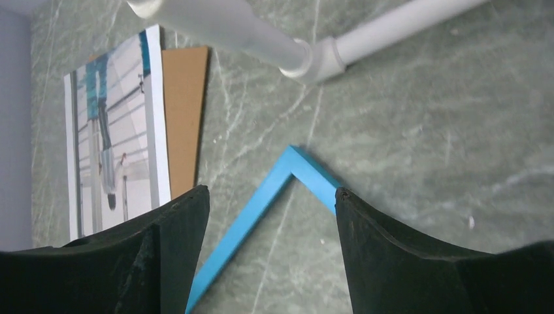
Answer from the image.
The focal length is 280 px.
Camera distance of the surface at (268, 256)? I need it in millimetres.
317 mm
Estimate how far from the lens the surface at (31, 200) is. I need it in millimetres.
657 mm
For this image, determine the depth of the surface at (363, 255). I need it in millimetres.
97 mm
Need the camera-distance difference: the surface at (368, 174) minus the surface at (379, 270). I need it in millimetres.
182 mm
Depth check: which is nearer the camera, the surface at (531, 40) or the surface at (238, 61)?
the surface at (531, 40)
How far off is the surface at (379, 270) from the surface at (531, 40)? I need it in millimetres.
229 mm
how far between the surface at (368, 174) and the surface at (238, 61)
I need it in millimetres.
204 mm
